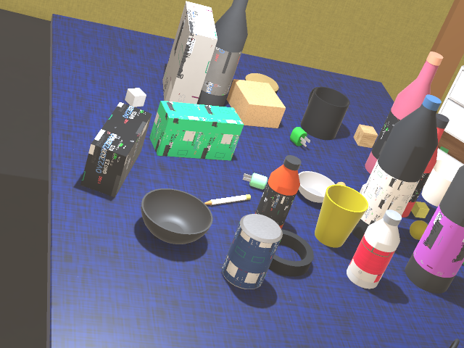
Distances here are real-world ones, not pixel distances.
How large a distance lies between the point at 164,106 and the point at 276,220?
324mm

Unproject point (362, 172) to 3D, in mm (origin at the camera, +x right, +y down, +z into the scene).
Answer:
(292, -4, 1860)

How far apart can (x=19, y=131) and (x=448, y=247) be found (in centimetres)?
205.2

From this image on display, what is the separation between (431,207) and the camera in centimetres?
182.2

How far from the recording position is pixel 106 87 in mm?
1824

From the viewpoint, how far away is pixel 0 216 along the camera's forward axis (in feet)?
8.86

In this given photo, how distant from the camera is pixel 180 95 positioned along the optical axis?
1.77 m

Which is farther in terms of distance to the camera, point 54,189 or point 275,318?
point 54,189

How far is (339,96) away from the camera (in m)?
1.96

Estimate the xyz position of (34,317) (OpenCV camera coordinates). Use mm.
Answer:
(-567, 411, 2381)

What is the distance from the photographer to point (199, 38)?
1.70 metres

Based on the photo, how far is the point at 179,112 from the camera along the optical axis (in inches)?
64.57

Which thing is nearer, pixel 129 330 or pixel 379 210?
pixel 129 330

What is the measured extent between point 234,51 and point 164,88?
19.0 centimetres

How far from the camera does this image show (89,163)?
1469mm

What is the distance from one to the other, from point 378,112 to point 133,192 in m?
0.86

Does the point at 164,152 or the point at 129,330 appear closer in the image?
the point at 129,330
